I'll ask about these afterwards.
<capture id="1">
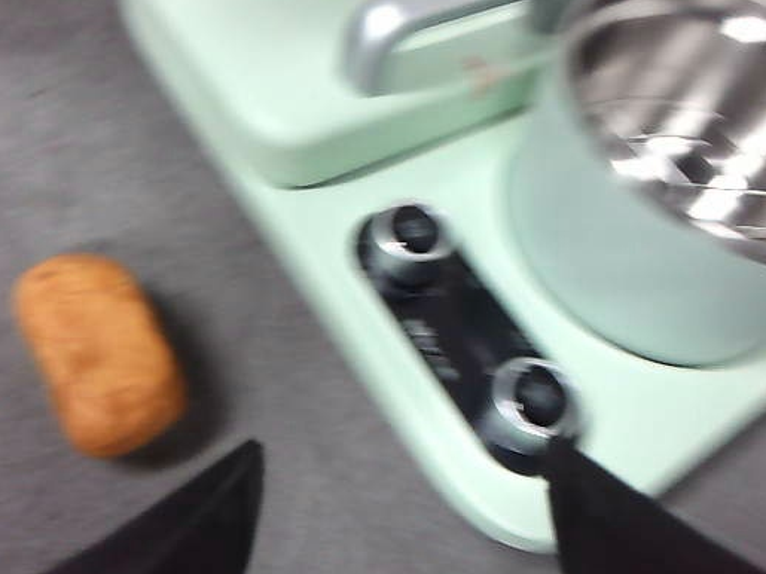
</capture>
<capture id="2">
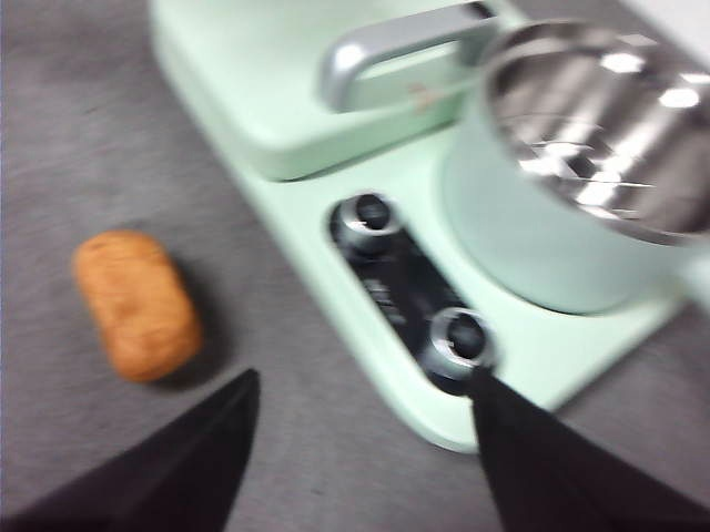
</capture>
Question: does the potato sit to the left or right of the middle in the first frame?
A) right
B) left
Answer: B

